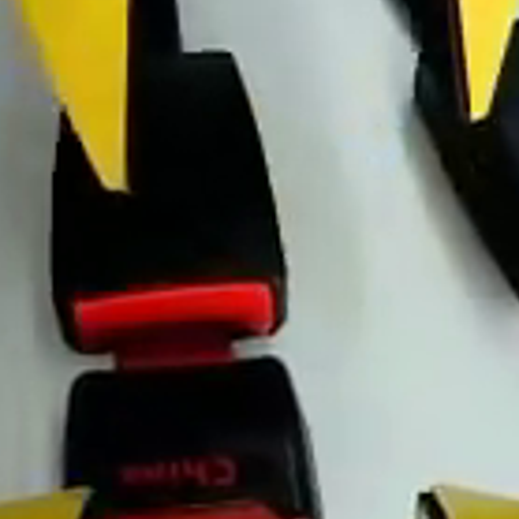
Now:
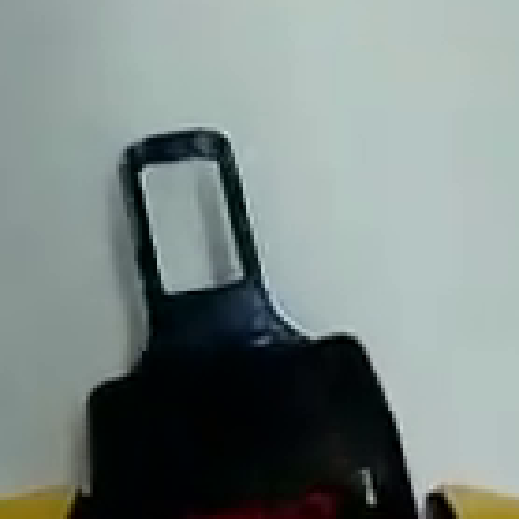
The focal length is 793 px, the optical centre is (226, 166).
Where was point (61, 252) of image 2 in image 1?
out of view
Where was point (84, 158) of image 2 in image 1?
out of view
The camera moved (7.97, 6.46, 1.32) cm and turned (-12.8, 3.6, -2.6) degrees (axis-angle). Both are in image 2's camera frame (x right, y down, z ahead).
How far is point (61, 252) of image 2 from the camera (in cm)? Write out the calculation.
In image 1: out of view, so can't triangulate
Depth ≈ 15.1 cm
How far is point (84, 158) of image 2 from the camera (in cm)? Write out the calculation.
In image 1: out of view, so can't triangulate
Depth ≈ 15.8 cm
